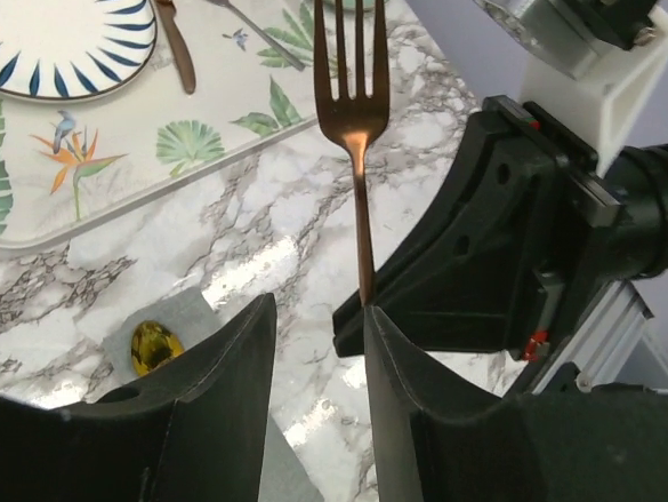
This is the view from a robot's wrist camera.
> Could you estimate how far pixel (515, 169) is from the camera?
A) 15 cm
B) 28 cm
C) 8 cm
A)
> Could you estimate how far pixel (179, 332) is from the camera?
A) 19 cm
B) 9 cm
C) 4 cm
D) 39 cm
D)
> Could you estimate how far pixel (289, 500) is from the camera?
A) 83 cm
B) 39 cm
B)
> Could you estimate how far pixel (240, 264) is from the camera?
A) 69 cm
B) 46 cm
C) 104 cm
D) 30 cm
B)
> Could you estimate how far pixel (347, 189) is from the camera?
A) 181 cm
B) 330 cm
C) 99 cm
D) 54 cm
D)
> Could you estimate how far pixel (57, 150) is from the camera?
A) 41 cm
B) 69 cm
A)
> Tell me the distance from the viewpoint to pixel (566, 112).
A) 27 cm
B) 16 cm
B)
